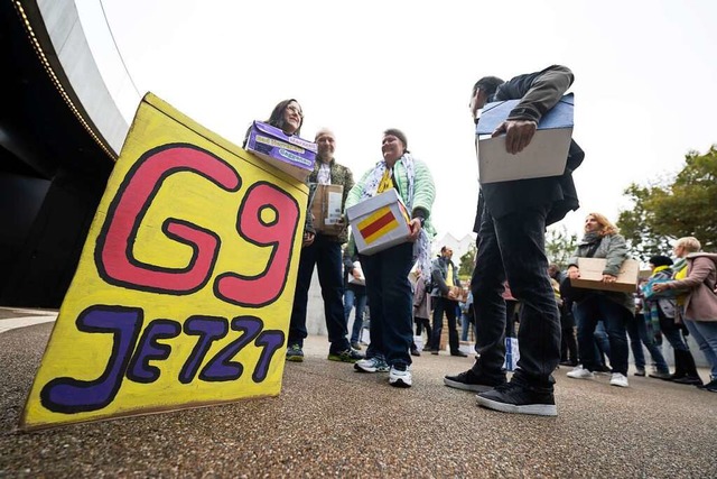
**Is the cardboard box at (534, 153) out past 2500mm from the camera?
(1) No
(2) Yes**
(1)

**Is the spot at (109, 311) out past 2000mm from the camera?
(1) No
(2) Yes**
(1)

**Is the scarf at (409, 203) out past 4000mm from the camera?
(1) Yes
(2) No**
(2)

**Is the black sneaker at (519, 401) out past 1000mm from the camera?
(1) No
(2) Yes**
(2)

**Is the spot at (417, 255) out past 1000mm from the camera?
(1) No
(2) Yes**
(2)

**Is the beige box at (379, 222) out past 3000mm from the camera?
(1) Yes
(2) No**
(2)

